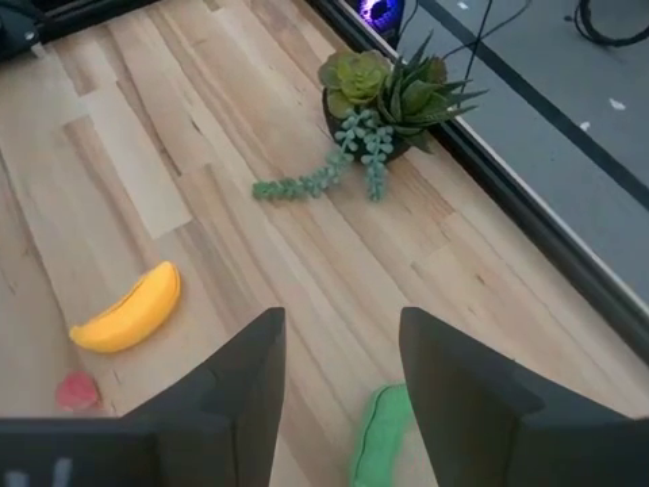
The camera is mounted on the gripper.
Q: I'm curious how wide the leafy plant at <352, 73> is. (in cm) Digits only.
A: 6
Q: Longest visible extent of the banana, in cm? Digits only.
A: 9
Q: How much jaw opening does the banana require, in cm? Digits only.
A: 3
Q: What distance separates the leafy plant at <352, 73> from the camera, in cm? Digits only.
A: 38
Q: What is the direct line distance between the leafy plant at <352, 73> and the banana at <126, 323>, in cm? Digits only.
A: 28
